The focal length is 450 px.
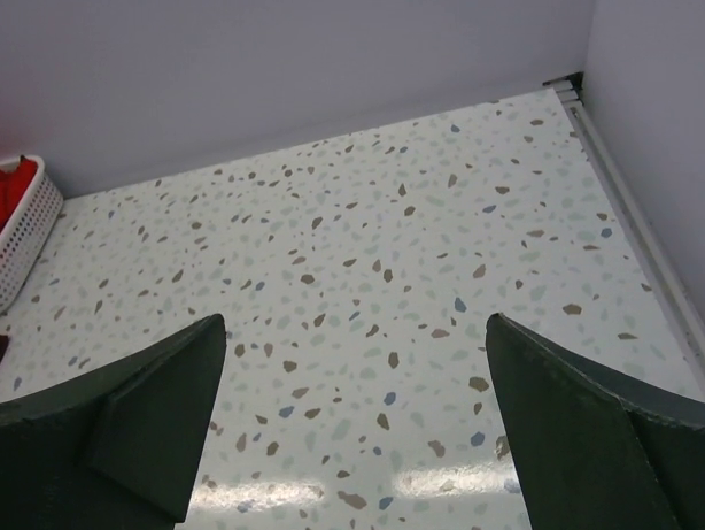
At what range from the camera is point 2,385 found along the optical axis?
656 mm

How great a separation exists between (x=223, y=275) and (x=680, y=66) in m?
0.604

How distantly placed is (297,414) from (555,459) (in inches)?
17.51

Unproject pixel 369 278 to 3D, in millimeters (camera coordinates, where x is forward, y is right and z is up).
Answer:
(595, 22, -18)

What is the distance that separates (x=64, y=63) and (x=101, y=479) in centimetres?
83.2

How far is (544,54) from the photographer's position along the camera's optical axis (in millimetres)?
702

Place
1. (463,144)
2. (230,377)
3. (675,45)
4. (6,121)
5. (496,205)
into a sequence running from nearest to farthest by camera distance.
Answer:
1. (675,45)
2. (230,377)
3. (496,205)
4. (463,144)
5. (6,121)

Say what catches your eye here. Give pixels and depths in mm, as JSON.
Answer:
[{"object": "basket", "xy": [16, 247], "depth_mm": 763}]

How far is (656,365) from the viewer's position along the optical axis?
440 millimetres

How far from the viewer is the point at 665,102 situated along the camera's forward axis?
1.579 ft

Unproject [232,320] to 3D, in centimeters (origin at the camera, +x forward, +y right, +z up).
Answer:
(61.5, -16.3, -7.5)

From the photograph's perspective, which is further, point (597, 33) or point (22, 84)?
point (22, 84)

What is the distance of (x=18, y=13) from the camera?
651mm

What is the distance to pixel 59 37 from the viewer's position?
0.677 m

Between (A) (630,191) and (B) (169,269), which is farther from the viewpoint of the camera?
(B) (169,269)

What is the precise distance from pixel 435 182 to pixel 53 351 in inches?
24.44

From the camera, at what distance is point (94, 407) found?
0.254 feet

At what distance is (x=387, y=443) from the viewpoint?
464mm
